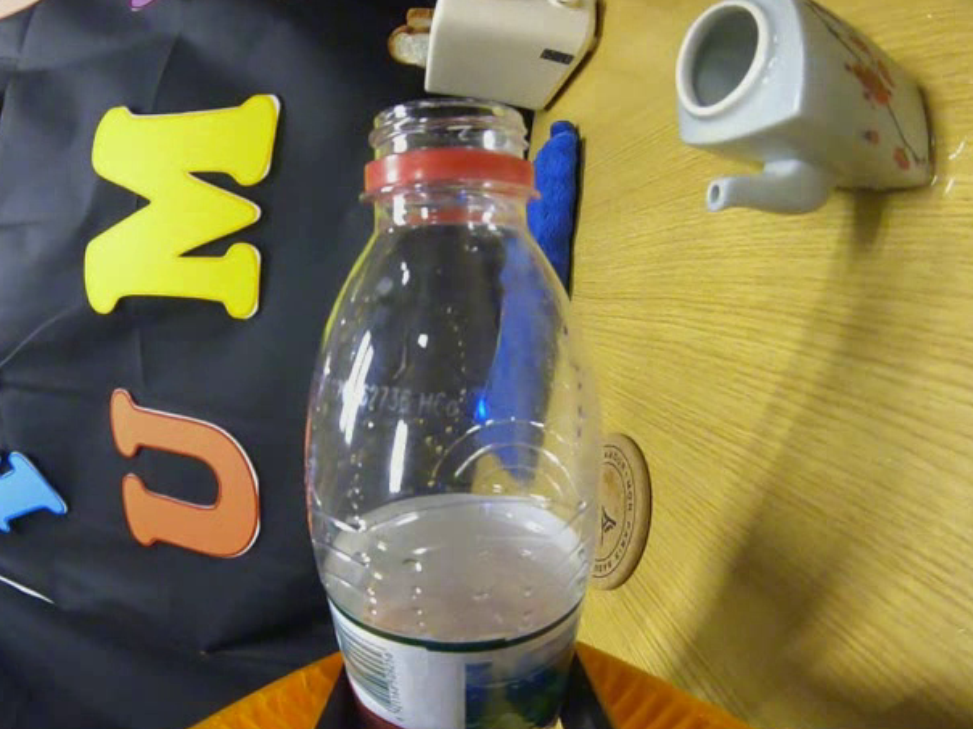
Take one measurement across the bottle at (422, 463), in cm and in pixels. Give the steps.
True size ~ 5.7 cm
Opposite edges: (306, 463), (599, 463)
Size in pixels = 599 - 306 = 293 px
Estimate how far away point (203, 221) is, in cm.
53.4
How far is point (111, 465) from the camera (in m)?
0.692
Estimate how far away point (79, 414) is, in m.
0.658
